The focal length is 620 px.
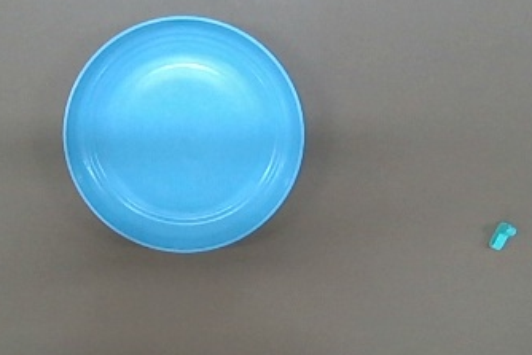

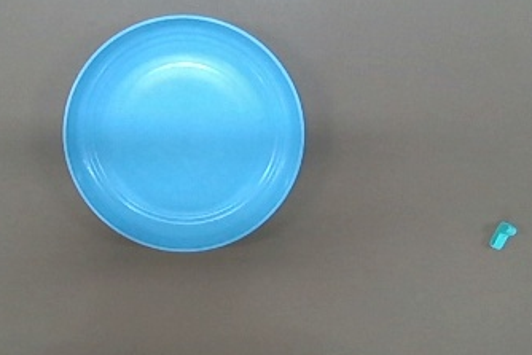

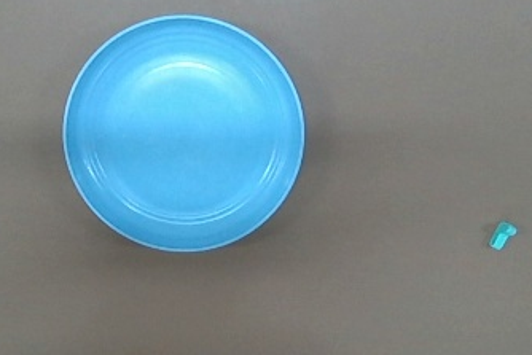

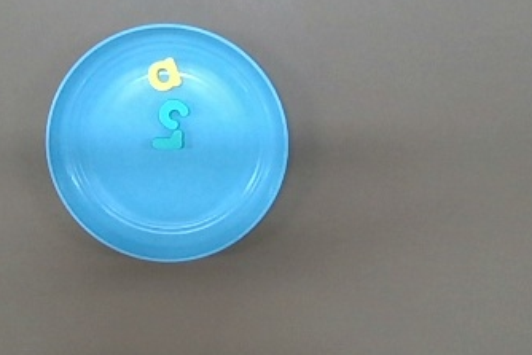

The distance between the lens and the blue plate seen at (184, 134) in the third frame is 20.6 inches.
